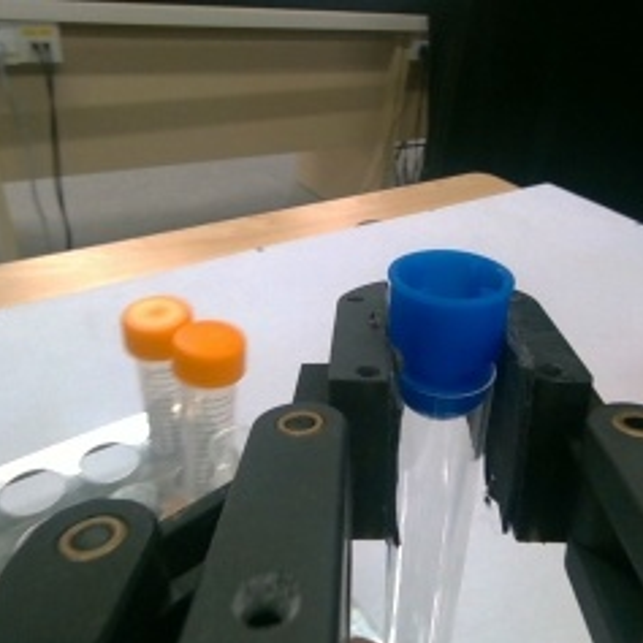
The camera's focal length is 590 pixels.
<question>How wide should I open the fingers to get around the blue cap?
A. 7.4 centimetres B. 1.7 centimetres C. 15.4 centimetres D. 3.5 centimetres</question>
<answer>B. 1.7 centimetres</answer>
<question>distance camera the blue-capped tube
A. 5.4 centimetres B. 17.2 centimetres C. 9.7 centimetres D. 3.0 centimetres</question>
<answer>C. 9.7 centimetres</answer>
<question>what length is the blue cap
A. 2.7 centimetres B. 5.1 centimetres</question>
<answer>A. 2.7 centimetres</answer>
